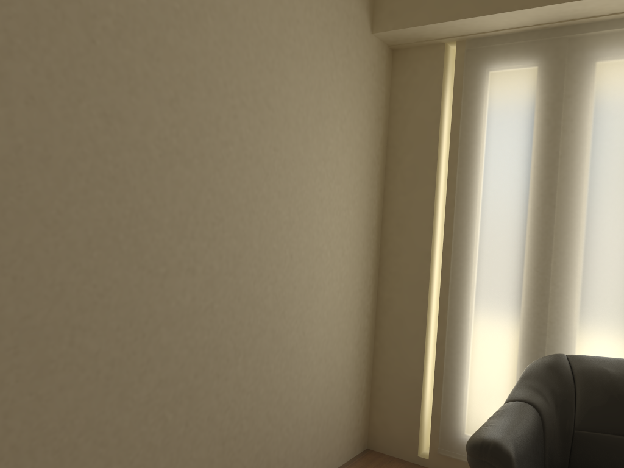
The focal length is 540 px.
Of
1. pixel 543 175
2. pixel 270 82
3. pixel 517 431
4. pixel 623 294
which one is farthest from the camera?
pixel 543 175

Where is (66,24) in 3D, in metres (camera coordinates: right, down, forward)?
(-0.74, -0.64, 1.64)

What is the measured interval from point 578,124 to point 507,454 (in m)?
1.77

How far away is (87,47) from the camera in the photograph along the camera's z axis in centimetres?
170

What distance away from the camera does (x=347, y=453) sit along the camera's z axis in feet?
10.8

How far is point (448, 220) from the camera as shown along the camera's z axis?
3.26 meters

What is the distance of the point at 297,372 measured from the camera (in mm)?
2801

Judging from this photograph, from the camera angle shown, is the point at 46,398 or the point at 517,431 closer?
the point at 46,398

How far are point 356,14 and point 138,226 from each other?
1.90 metres

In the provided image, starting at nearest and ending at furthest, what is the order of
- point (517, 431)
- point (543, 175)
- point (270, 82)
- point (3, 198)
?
point (3, 198) < point (517, 431) < point (270, 82) < point (543, 175)

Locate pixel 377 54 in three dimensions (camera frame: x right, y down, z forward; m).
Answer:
(0.40, -1.10, 3.32)

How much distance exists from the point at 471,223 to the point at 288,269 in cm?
118

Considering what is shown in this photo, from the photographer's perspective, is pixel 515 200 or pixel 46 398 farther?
pixel 515 200

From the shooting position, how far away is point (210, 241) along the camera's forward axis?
2.21 m

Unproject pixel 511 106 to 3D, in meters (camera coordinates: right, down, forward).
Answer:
(1.13, -0.72, 3.05)

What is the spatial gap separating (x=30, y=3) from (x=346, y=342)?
235 centimetres

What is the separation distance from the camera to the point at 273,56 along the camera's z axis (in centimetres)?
248

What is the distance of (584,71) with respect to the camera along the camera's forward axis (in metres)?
2.85

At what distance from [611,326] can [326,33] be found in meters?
2.10

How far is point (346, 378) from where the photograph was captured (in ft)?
10.6

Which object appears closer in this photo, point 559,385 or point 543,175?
point 559,385

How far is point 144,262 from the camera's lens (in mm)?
1937

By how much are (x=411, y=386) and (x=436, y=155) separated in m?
1.44
